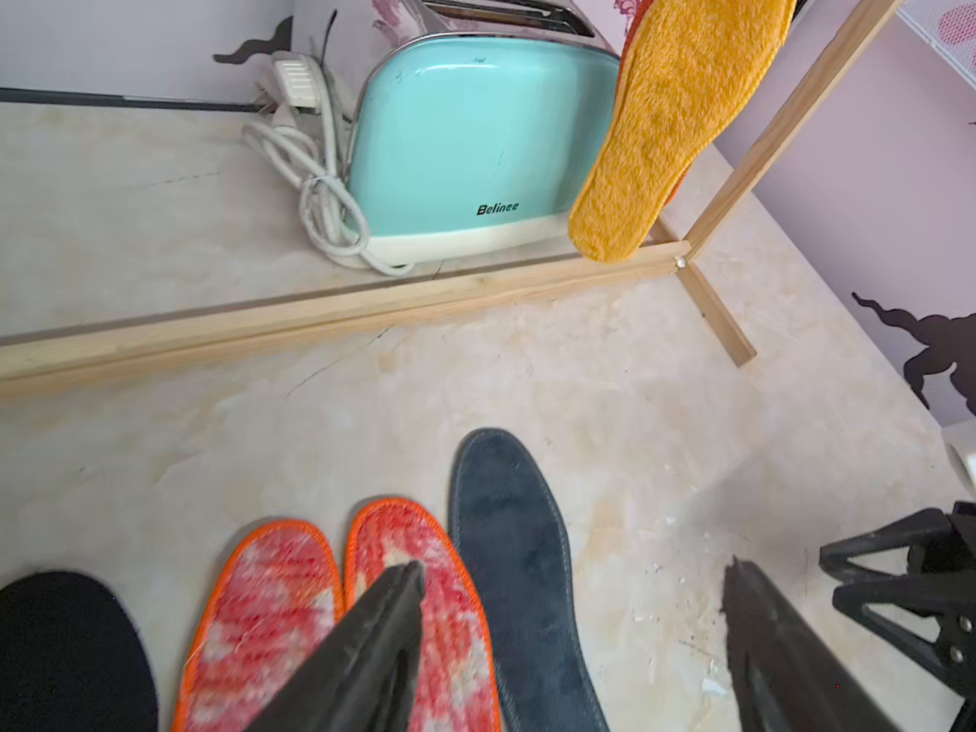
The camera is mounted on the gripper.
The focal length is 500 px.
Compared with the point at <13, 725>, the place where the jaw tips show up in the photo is higher.
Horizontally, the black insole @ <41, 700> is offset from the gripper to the left.
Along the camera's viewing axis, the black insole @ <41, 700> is 22.0 cm out.
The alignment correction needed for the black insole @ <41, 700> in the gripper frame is 22.9 cm left and 15.5 cm down.
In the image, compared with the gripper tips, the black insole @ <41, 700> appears lower.
